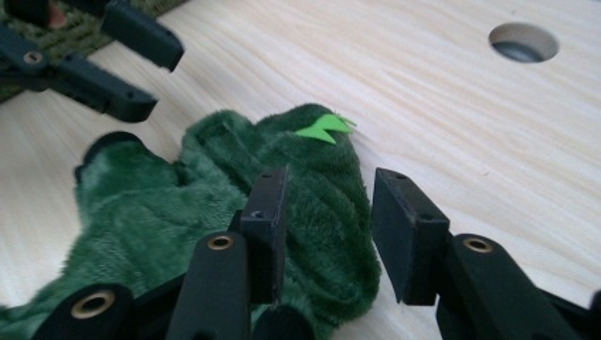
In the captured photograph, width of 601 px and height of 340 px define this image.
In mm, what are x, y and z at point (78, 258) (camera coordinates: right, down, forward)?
(-103, 41, 142)

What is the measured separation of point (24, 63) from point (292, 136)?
11.6cm

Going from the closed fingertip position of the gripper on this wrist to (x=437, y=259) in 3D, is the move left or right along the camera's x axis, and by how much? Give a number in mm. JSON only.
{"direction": "right", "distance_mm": 23}

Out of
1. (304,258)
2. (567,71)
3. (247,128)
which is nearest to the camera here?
(304,258)

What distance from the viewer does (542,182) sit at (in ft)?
0.602

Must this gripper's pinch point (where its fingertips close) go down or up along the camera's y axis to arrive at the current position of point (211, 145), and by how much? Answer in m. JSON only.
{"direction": "up", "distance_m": 0.021}

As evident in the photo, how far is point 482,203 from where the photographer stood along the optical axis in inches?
7.10

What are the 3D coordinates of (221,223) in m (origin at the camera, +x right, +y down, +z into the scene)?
(-0.037, 0.025, 0.146)

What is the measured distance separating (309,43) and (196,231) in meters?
0.197

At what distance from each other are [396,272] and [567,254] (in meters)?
0.141

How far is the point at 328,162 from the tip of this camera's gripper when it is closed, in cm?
4.4

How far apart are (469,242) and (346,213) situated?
8.0 cm

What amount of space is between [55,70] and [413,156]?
0.195 meters

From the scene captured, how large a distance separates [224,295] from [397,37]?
26.6 cm

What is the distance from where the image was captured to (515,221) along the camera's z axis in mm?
173

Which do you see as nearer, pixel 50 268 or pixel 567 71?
pixel 50 268

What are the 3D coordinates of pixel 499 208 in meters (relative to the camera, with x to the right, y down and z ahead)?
(0.116, 0.023, 0.178)

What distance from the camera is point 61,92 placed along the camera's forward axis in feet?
0.463

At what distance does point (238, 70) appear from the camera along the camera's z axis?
0.851 ft

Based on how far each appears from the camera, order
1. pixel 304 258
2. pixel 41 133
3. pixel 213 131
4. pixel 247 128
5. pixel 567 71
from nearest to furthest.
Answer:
pixel 304 258 → pixel 247 128 → pixel 213 131 → pixel 567 71 → pixel 41 133

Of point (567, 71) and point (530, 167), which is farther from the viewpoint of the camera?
point (567, 71)

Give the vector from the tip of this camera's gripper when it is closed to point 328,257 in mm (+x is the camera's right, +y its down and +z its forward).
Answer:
(4, 34, 32)

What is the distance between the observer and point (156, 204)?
5.96 inches

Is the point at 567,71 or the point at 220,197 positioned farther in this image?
the point at 567,71

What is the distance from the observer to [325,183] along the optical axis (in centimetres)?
14.8

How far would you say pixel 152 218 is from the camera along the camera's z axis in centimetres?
14.6

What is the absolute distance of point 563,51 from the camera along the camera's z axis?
0.235m
